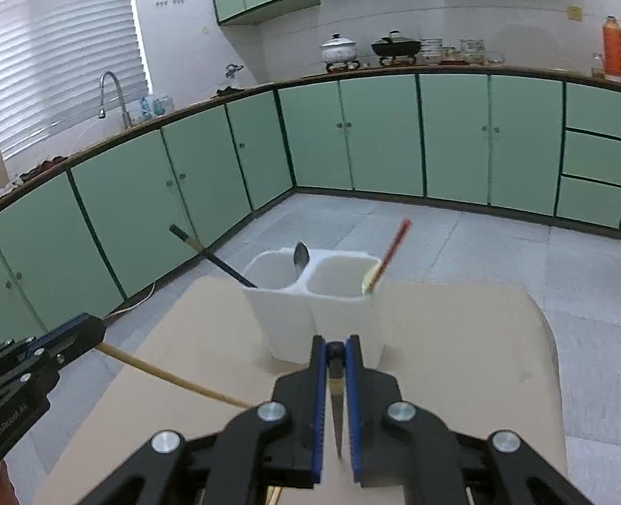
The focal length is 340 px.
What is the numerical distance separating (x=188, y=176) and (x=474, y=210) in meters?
1.505

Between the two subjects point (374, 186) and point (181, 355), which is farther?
point (374, 186)

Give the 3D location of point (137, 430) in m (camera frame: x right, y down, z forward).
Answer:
(-0.223, 0.220, 0.345)

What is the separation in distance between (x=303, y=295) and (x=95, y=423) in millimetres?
353

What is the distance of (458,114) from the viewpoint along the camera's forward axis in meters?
1.447

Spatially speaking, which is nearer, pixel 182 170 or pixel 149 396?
pixel 149 396

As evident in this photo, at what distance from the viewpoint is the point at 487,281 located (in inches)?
46.99

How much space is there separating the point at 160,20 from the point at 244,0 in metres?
0.586

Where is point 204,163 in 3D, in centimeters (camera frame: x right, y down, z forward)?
(-56.1, -46.7, 168.2)

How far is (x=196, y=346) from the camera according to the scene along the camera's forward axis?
463 mm

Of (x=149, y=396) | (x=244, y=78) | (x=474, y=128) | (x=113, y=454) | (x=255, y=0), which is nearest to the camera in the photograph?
(x=113, y=454)

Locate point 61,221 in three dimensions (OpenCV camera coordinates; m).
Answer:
(-1.063, -0.140, 1.155)

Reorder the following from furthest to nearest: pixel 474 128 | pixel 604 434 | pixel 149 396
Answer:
pixel 474 128
pixel 604 434
pixel 149 396

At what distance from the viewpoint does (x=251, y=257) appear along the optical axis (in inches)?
67.08

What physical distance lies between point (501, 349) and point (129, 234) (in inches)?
60.44

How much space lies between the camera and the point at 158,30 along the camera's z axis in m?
1.732

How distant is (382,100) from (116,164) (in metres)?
1.358

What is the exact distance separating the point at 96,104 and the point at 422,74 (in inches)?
71.51

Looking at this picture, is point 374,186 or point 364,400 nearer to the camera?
point 364,400

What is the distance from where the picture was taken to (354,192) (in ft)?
6.880

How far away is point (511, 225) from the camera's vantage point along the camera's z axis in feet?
4.918

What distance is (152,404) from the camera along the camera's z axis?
14.96 inches

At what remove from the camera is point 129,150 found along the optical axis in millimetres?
1334
